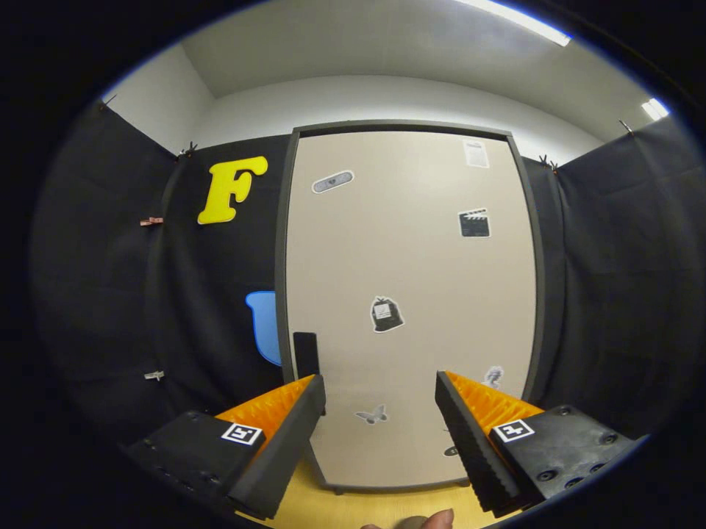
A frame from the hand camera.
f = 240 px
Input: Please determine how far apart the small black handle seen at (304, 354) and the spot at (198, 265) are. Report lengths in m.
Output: Around 0.739 meters.
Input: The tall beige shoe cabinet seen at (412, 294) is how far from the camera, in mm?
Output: Around 302 millimeters.
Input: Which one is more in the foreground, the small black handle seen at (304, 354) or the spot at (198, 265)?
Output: The small black handle seen at (304, 354).
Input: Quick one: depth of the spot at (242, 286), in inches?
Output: Around 31.0 inches.
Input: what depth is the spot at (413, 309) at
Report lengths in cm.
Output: Around 29.9 centimeters.
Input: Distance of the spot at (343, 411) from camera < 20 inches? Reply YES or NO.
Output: YES.
